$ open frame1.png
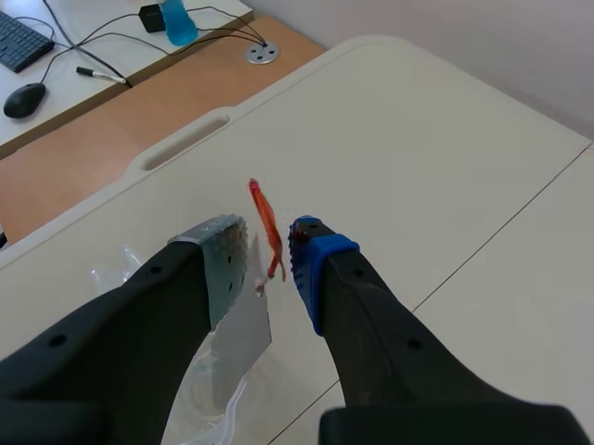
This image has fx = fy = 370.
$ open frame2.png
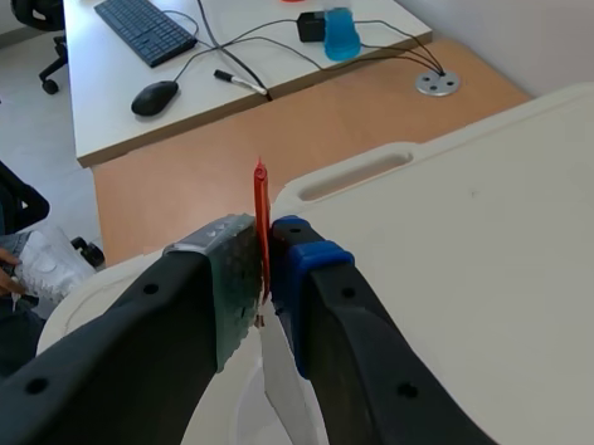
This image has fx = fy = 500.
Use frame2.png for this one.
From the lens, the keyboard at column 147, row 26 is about 112.7 cm away.
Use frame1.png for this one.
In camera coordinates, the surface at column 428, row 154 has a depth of 34.3 cm.
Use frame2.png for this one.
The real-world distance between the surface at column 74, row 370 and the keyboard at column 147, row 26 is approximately 119.8 cm.
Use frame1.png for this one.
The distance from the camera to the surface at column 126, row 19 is 89.5 cm.
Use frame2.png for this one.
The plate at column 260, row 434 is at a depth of 29.0 cm.
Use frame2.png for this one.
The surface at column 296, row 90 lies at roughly 91.3 cm from the camera.
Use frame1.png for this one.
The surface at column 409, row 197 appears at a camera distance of 32.2 cm.
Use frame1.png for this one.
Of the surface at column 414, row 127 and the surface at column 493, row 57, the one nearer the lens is the surface at column 414, row 127.
